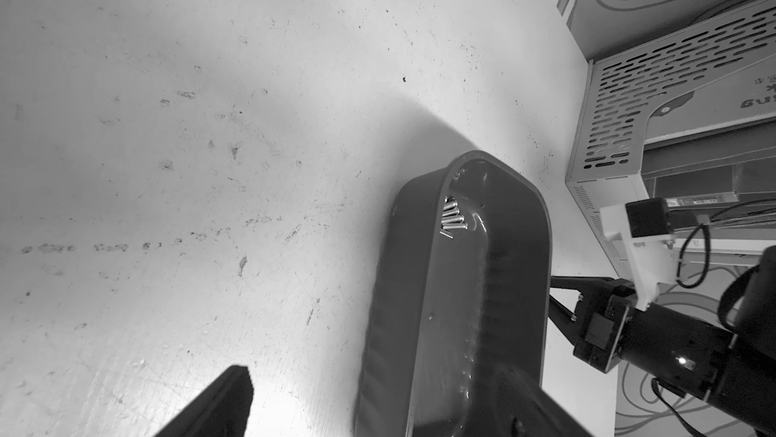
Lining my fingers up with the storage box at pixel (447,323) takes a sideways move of 7.6 centimetres right.
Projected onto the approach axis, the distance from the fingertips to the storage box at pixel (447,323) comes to 14.5 centimetres.
